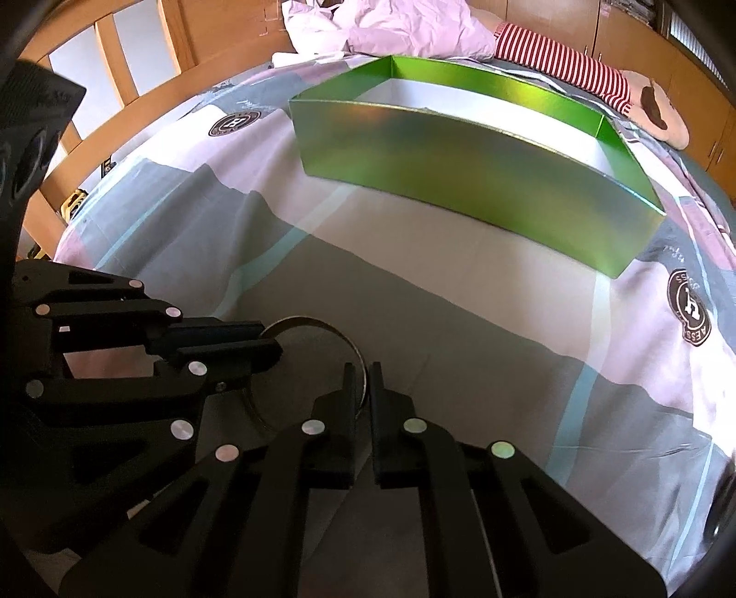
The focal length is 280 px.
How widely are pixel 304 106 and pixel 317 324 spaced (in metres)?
0.15

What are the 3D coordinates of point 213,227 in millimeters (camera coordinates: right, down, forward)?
(-120, -58, 200)

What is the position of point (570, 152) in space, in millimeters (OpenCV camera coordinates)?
(252, -180, 242)

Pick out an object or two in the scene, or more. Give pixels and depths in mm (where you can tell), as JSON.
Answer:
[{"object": "thin silver bangle", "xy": [313, 320]}, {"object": "open green box", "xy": [460, 156], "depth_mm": 151}]

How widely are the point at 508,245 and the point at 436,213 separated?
0.06 m

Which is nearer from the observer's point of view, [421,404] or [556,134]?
[421,404]

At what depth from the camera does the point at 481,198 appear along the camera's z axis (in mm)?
169

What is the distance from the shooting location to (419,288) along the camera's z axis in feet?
0.53

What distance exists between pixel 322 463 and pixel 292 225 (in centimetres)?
16.5

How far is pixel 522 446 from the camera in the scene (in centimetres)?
10.9

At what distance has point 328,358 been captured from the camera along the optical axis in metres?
0.14

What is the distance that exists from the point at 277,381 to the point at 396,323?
6.9cm

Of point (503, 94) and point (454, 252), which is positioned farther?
point (503, 94)

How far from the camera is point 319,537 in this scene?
0.09 metres

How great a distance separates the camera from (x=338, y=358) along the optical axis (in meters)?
0.14

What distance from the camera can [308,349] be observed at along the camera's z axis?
0.14 metres

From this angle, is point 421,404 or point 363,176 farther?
point 363,176

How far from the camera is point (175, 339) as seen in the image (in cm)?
9.7
